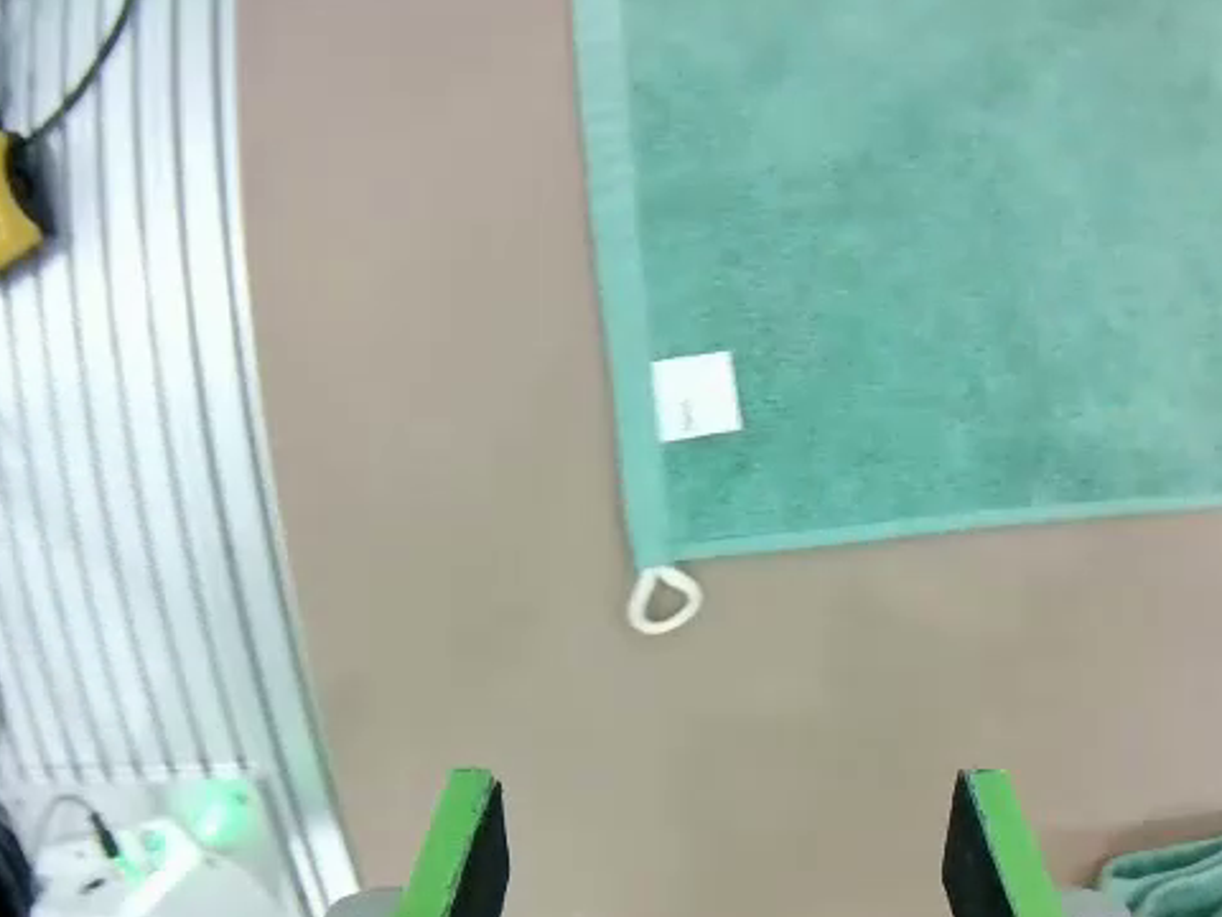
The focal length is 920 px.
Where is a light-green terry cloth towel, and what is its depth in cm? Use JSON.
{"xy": [958, 212], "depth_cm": 34.4}
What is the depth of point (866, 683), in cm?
39.5
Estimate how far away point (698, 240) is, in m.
0.346
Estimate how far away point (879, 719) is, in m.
0.399
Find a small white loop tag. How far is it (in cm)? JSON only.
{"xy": [663, 576], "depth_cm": 37.9}
